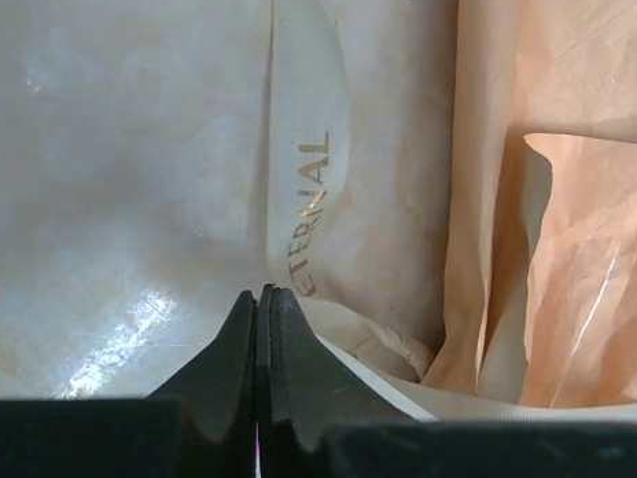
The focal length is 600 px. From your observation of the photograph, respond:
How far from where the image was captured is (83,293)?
16.8 centimetres

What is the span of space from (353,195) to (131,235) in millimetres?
78

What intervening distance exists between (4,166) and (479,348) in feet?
0.521

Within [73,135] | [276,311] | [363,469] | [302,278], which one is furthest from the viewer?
[302,278]

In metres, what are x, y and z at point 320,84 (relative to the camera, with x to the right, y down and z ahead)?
(0.000, -0.049, 0.188)

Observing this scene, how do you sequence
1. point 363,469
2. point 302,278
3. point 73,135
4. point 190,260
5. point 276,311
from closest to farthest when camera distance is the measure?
point 363,469
point 276,311
point 73,135
point 190,260
point 302,278

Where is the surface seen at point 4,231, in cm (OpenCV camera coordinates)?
(-8.4, -0.2, 15.2)

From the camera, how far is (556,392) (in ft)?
0.703

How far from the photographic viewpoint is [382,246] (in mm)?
220

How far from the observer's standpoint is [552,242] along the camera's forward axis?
0.207m

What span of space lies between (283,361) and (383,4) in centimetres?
13.8

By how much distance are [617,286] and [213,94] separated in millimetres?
146

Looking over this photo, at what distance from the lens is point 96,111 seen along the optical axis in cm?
15.6

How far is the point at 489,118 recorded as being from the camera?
18.7 centimetres

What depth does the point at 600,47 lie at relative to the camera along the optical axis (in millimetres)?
192

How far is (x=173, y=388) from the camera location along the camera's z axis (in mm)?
85

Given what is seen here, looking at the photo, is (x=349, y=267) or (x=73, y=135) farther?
(x=349, y=267)

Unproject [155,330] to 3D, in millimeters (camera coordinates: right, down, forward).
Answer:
(-51, 29, 183)

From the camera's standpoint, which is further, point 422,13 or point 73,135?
point 422,13

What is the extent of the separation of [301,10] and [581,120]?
3.86 inches

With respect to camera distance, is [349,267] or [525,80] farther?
[349,267]

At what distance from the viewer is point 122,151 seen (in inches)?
6.39
